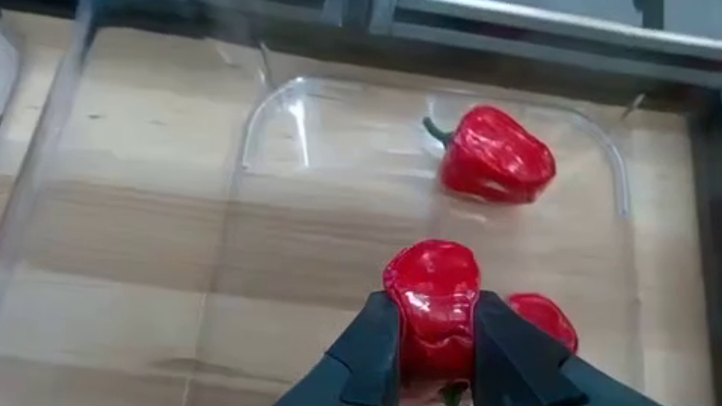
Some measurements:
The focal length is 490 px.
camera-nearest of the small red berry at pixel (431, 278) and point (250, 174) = small red berry at pixel (431, 278)
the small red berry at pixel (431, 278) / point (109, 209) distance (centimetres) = 12.7
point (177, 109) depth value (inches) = 7.5
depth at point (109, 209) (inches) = 6.9
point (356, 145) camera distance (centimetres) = 18.7
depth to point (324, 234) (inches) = 6.8
